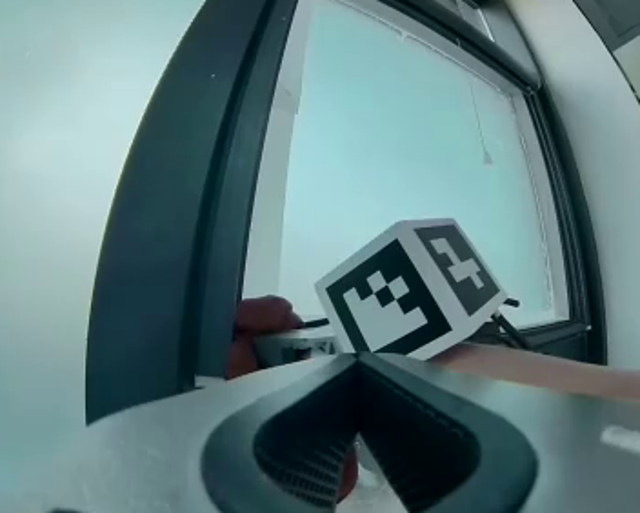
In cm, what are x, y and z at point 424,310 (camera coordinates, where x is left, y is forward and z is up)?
(-4.8, 12.2, -2.6)

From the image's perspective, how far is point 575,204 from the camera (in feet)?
1.875

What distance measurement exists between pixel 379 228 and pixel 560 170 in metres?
0.647

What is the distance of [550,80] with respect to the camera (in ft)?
2.057

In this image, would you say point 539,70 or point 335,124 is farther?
point 539,70

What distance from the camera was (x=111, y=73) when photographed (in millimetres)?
292

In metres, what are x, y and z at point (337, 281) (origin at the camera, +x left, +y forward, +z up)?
(-0.009, 0.151, -0.014)

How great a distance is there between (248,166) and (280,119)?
0.165 meters

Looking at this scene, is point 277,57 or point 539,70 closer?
point 277,57

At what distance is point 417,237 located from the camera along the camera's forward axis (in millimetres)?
130

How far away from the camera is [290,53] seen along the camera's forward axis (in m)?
0.422

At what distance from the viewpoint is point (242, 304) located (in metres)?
0.254

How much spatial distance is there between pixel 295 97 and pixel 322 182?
159 millimetres

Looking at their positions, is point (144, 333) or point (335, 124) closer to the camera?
point (144, 333)

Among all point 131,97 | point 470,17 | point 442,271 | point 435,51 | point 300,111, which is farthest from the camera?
point 470,17

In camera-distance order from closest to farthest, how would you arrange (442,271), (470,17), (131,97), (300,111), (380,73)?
(442,271) → (131,97) → (300,111) → (380,73) → (470,17)

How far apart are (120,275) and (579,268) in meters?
0.890

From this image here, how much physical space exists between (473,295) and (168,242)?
0.741 feet

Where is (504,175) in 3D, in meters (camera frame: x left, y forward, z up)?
(-0.477, 0.598, 0.203)

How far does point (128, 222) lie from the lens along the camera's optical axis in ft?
0.683

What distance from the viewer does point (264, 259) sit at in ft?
1.181

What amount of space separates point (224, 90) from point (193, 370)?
277mm

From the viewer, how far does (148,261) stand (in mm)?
211
